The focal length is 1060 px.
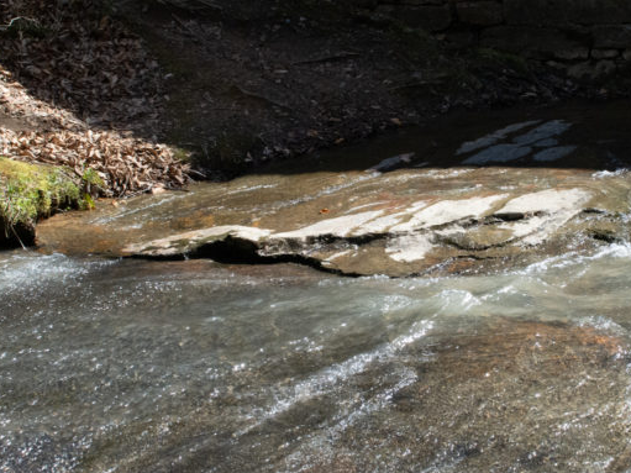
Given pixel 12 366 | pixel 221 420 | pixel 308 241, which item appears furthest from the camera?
pixel 308 241

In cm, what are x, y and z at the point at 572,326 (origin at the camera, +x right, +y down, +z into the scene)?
(96, 34, 388)

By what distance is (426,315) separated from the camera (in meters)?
4.14

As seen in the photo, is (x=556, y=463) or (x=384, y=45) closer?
(x=556, y=463)

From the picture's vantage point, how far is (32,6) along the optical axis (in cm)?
814

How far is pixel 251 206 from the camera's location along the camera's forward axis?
5.98m

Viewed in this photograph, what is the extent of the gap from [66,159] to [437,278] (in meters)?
2.81

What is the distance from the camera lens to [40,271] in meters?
5.28

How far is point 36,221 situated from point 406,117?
2.79m

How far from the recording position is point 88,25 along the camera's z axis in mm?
8101

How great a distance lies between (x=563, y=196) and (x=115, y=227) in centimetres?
242

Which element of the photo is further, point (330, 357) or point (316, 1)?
point (316, 1)

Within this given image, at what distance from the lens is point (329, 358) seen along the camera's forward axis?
3833 mm

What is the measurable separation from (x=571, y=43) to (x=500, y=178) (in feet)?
8.20

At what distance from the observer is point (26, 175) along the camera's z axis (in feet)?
19.9

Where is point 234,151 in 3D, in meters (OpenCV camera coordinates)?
(-0.53, -0.56, 7.00)

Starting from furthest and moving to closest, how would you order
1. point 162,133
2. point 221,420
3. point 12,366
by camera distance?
point 162,133 > point 12,366 > point 221,420

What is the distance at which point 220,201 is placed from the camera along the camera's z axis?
20.2ft

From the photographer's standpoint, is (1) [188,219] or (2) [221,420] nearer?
(2) [221,420]

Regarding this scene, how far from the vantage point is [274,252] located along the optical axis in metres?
5.21

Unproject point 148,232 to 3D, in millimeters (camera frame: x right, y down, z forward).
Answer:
(-876, -23, 5730)

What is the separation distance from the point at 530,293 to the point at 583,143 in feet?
8.10

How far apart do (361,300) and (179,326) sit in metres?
0.74
